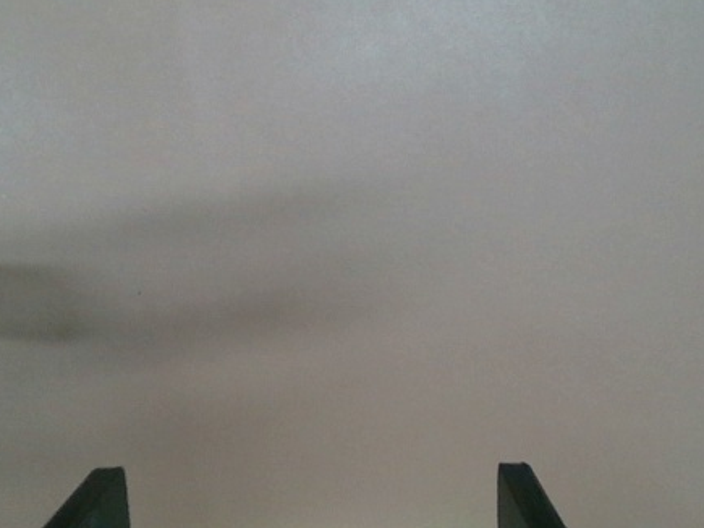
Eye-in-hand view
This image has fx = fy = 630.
Q1. How far back from the lens is the point at (177, 250)?
A1. Around 0.616 metres.

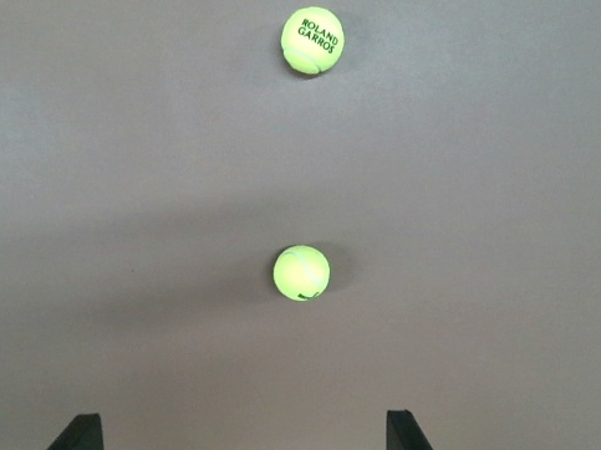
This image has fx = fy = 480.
Q2. How far back from the lens is the plain ball at (300, 272)?
A2. Around 0.561 metres.

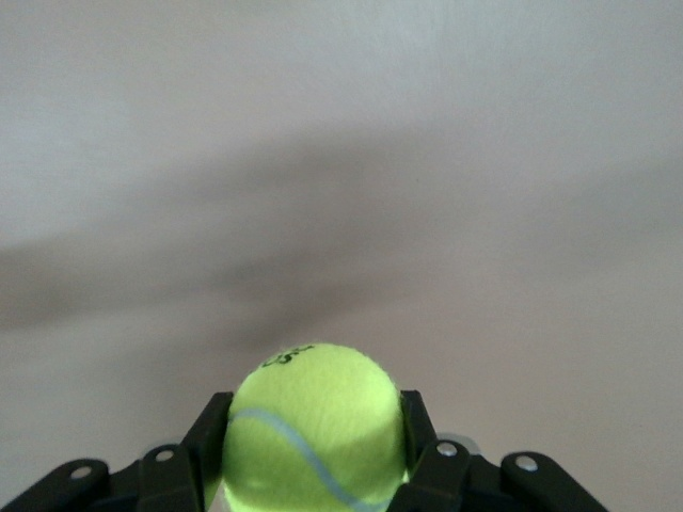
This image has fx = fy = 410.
Q3. How far back from the lens is the point at (197, 482)?
A3. Around 0.116 metres.

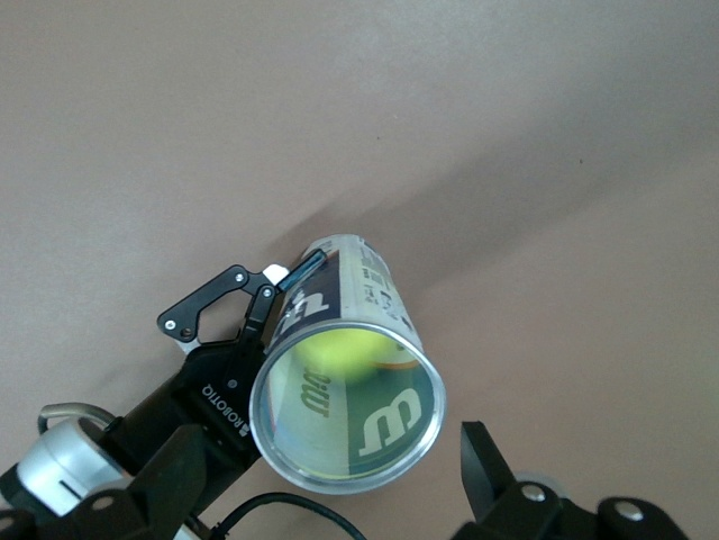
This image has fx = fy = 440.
Q4. How far back from the lens is the can at (376, 298)?
A4. Around 0.201 metres.

